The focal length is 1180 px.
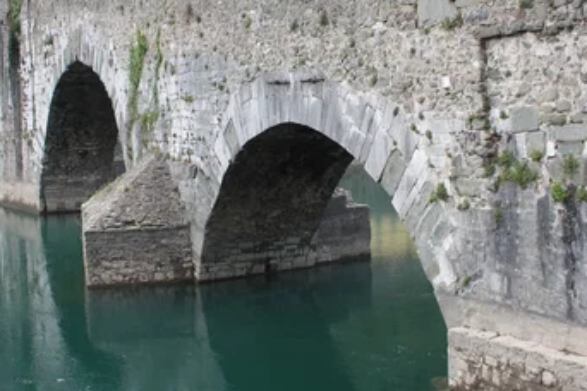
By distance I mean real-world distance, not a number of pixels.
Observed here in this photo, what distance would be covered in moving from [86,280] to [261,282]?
215cm

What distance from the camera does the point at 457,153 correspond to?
8.82 metres

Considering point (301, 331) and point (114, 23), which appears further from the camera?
point (114, 23)

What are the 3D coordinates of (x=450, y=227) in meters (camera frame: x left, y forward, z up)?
(-1.19, 8.99, -0.24)

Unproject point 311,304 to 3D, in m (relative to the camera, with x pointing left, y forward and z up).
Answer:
(-0.21, 13.82, -1.26)

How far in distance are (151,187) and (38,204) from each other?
323 inches

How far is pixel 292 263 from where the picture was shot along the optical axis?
49.1 feet

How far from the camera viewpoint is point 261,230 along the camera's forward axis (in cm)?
1445

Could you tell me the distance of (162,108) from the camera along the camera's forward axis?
14.5m

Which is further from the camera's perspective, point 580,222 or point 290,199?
point 290,199

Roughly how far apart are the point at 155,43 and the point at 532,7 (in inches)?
288

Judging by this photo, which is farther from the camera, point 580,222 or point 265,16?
point 265,16

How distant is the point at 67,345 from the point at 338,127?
4308 mm

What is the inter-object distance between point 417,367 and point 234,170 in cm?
328

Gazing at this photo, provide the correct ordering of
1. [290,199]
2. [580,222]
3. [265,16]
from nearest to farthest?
[580,222], [265,16], [290,199]

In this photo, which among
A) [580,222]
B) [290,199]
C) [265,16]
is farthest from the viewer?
[290,199]

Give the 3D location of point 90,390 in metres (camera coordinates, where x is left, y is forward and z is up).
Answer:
(1.91, 11.23, -1.82)

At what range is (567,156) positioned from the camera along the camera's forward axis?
25.7ft

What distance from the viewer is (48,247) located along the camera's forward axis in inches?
743

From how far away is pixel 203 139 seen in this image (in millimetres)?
13432

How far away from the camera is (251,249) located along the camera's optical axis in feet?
47.7

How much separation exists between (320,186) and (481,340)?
18.5 ft

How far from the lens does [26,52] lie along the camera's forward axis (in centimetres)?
2130
